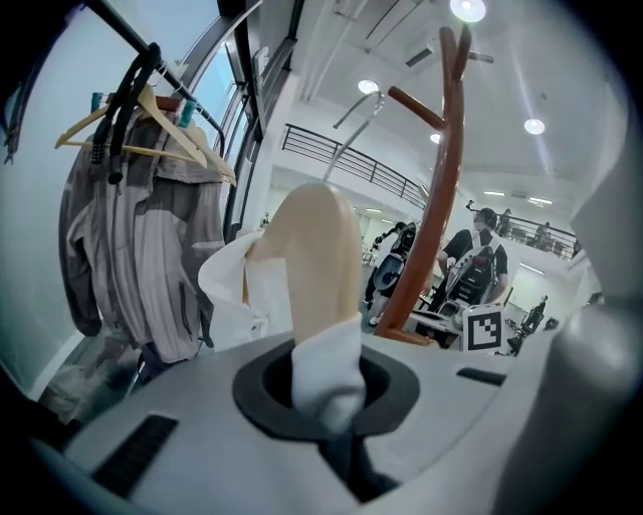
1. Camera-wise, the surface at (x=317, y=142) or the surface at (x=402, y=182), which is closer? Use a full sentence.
Of the surface at (x=317, y=142) and the surface at (x=402, y=182), the lower depth value goes to the surface at (x=317, y=142).
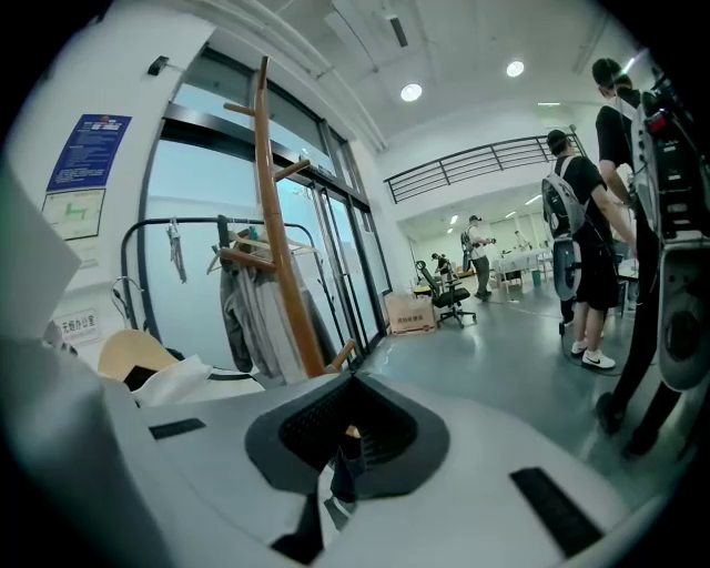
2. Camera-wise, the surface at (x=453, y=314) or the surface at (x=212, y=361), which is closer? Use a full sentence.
Of the surface at (x=453, y=314) and the surface at (x=212, y=361), the lower depth value goes to the surface at (x=212, y=361).
